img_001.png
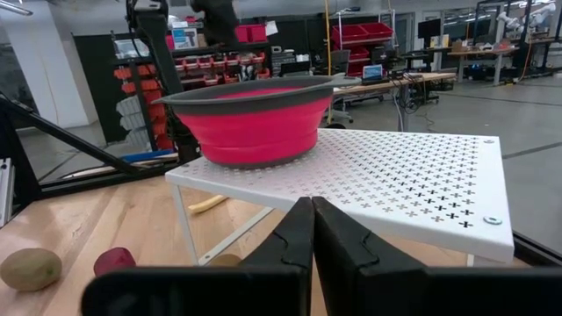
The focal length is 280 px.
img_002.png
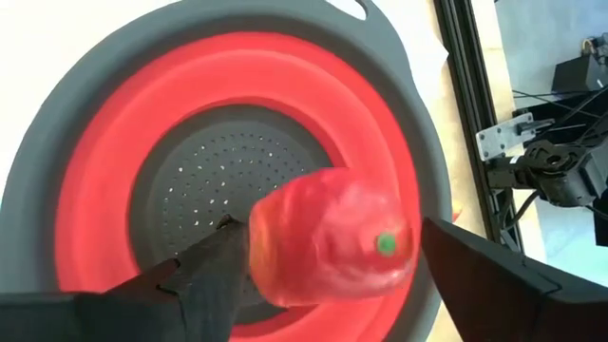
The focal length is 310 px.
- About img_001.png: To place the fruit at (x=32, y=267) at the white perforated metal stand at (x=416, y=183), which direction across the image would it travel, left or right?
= right
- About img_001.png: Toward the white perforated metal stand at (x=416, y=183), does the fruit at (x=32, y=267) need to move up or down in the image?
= up
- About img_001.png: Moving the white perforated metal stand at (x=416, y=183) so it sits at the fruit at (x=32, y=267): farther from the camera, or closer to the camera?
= farther
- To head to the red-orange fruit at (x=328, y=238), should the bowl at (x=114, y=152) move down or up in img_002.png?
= down
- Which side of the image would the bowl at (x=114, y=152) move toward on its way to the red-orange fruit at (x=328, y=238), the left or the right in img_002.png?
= right
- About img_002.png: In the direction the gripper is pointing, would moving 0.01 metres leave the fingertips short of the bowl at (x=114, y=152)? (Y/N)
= Y
